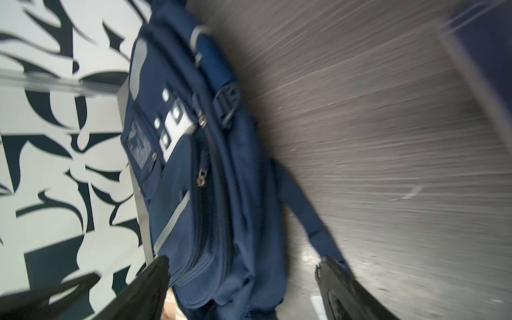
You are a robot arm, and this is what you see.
Question: Along the approach vector, what's the offset from the TCP to the navy-blue fabric backpack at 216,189?
A: 100 millimetres B: 724 millimetres C: 374 millimetres D: 193 millimetres
Answer: A: 100 millimetres

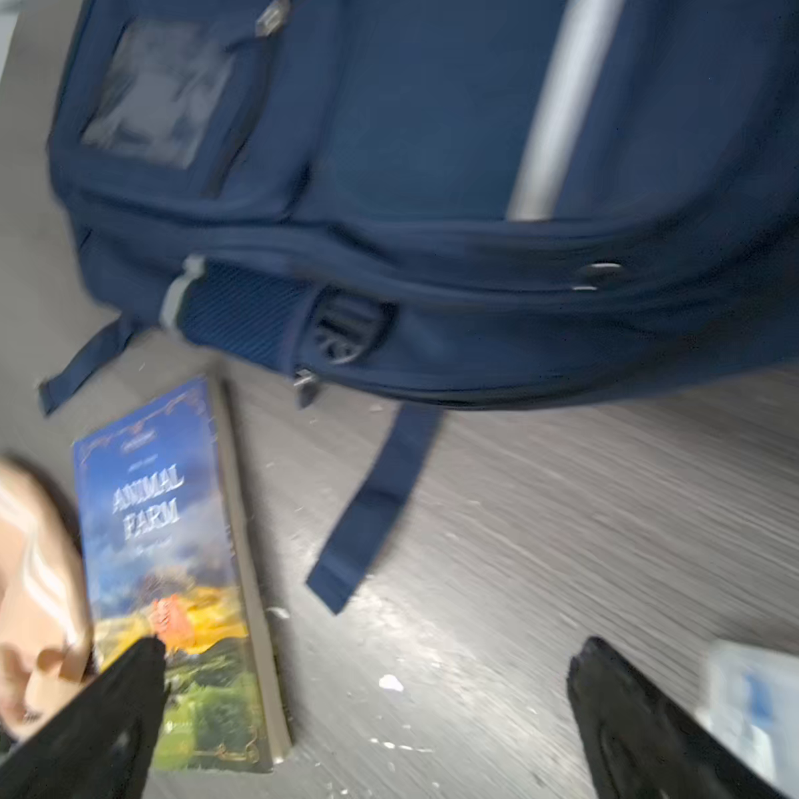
Question: Along the approach vector, what's the offset from the TCP to the bag at 437,204?
A: 107 millimetres B: 177 millimetres
Answer: A: 107 millimetres

